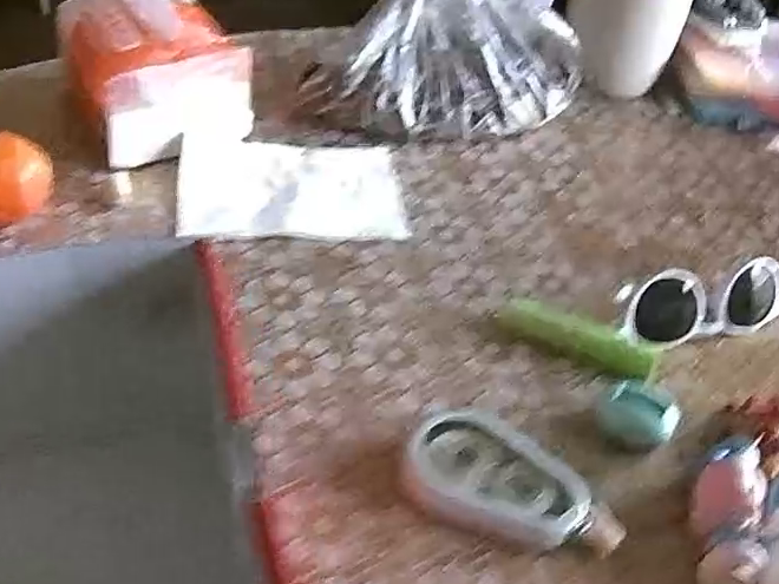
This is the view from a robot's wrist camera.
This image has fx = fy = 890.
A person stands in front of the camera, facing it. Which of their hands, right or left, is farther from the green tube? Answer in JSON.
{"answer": "right"}
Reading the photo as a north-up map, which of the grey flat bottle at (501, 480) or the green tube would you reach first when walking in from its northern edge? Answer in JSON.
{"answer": "the green tube"}
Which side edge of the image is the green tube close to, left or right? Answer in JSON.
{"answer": "right"}
